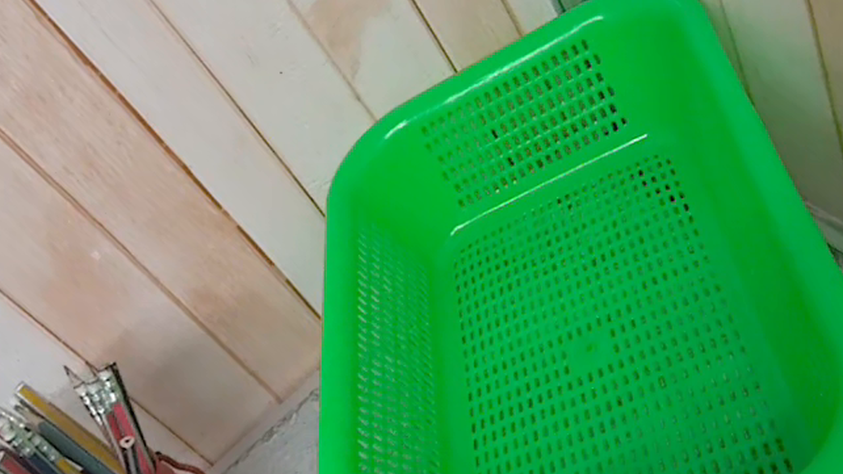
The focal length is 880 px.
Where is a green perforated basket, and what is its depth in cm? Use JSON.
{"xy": [599, 342], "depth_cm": 54.3}
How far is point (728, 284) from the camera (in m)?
0.517
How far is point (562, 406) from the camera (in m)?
0.529
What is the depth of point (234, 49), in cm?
56.6
